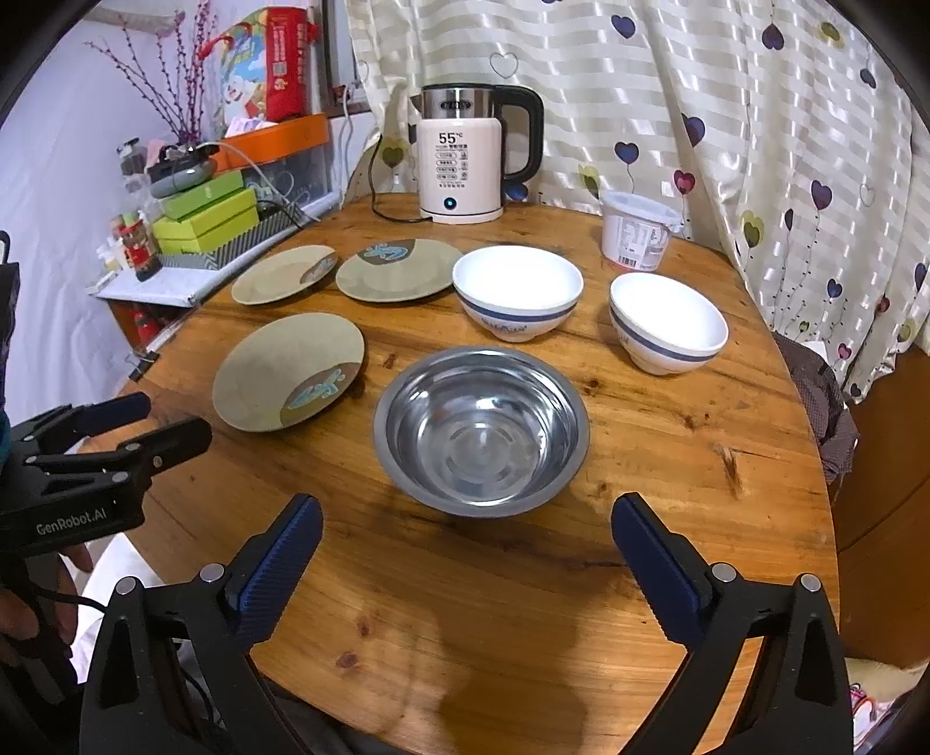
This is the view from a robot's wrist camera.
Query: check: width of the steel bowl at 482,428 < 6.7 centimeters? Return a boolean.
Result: false
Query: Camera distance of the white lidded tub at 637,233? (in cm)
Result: That's 38.5 centimeters.
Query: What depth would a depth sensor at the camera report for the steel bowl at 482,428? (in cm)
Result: Maybe 25.3 centimeters.
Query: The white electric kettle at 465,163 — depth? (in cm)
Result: It's roughly 45.8 centimeters from the lens.
